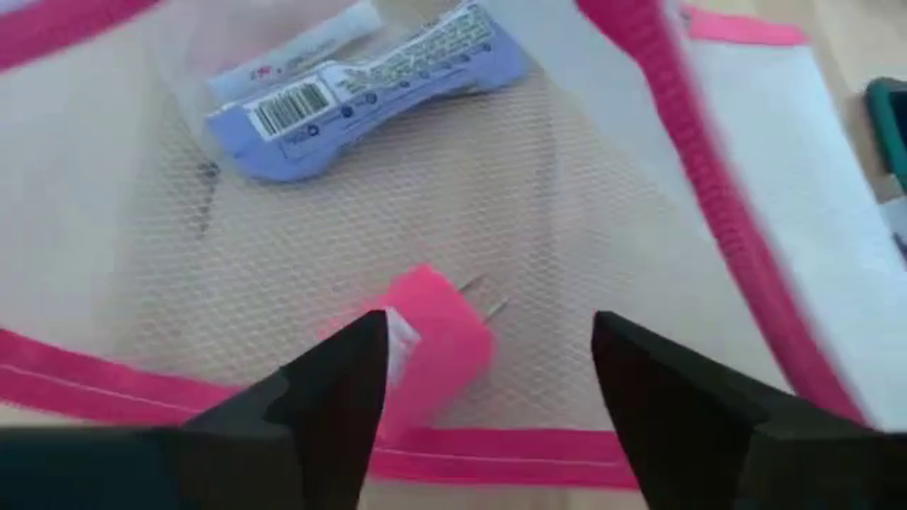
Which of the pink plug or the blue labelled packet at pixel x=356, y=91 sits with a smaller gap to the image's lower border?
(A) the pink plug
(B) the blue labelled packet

A

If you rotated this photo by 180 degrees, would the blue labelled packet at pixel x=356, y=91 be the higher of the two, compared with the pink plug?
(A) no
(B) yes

A

